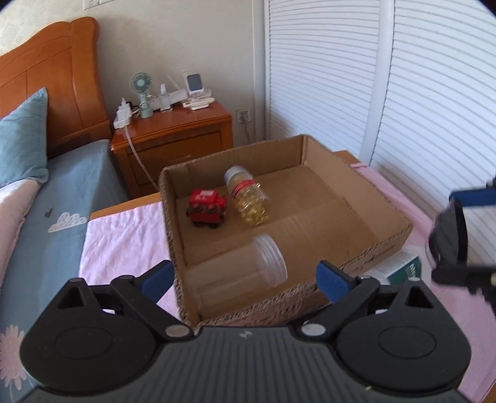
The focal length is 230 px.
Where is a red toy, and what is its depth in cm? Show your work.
Location: (207, 206)
Edge pixels: (188, 204), (225, 211)
Span in the image = sqrt((225 - 188)**2 + (211 - 204)**2) = 38 px
Physical span ~ 5.1 cm
Depth = focal length * physical span / span in the image = 230 * 5.1 / 38 = 30.9 cm
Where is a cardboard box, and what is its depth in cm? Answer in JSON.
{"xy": [328, 213], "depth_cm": 31.6}
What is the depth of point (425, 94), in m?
0.38
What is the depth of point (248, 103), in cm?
125.8
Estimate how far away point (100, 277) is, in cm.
26.8
